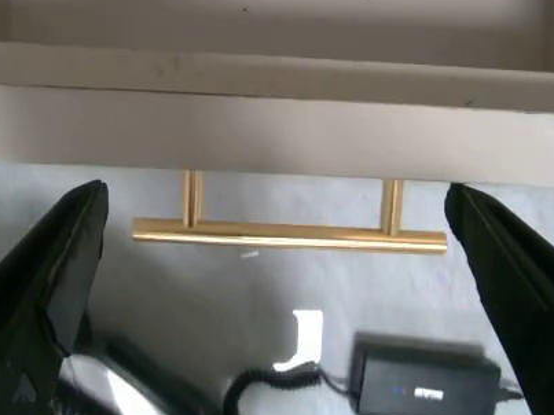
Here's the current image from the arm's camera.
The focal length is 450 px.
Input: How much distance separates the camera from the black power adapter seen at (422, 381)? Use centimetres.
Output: 69.3 cm
